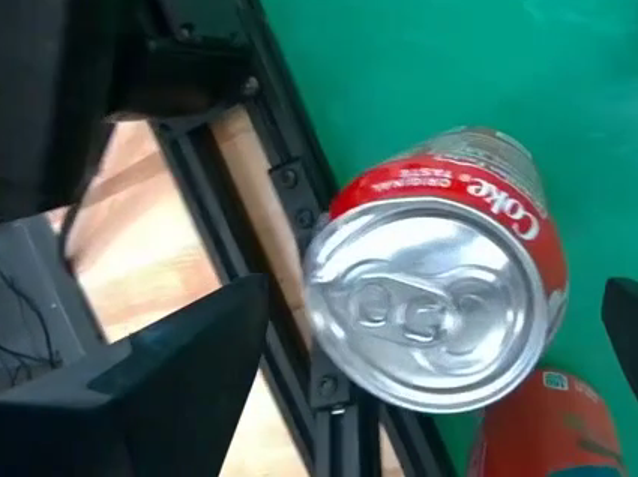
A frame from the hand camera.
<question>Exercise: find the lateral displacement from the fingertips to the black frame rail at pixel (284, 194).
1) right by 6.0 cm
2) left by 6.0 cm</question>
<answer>2)</answer>
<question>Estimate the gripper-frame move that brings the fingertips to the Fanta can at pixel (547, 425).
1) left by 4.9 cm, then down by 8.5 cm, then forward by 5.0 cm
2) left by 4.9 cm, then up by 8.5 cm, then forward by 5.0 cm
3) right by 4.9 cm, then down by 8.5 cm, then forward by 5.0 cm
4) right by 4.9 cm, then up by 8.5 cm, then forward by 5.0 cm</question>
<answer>3)</answer>
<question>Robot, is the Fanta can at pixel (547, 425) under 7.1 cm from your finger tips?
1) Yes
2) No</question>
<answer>2)</answer>
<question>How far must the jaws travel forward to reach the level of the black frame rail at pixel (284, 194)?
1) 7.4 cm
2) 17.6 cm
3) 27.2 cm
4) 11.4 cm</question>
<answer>4)</answer>
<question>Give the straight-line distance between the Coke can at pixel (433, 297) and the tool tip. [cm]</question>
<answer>0.4 cm</answer>
